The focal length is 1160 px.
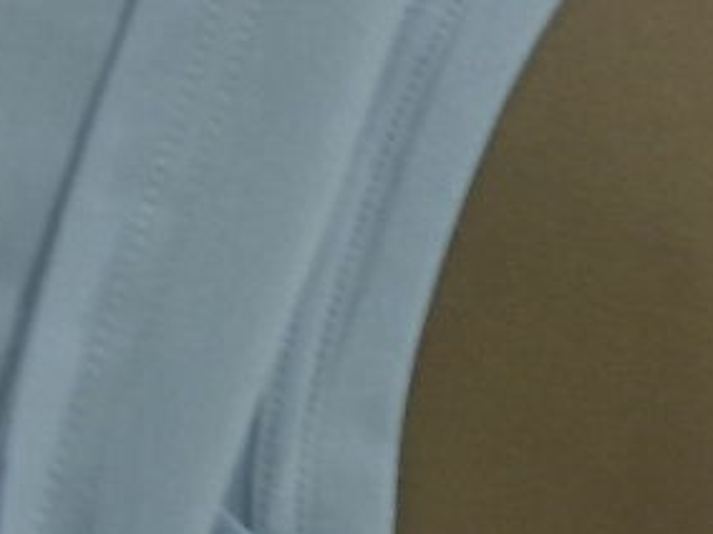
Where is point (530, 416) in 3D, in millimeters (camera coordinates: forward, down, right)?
(212, 27, 31)

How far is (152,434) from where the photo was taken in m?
0.199

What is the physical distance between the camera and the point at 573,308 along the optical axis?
0.212 meters

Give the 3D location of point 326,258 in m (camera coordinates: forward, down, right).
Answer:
(0.204, -0.002, -0.005)

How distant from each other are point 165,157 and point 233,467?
54 mm

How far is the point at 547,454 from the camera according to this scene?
0.697 ft

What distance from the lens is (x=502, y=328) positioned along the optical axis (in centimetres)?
21.1

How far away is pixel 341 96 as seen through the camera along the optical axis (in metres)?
0.200

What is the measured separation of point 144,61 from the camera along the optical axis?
0.198 m

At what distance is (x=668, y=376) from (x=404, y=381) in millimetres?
49

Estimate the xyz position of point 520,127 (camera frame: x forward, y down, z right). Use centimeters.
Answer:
(20.9, -2.5, 3.0)

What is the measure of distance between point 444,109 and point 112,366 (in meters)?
0.072

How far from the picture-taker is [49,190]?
0.649 feet

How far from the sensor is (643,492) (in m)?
0.215

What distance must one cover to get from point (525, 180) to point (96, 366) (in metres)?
0.081

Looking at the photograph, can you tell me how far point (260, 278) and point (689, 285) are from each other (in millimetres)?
79

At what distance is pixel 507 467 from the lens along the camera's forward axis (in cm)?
21.2

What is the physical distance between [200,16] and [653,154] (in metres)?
0.086
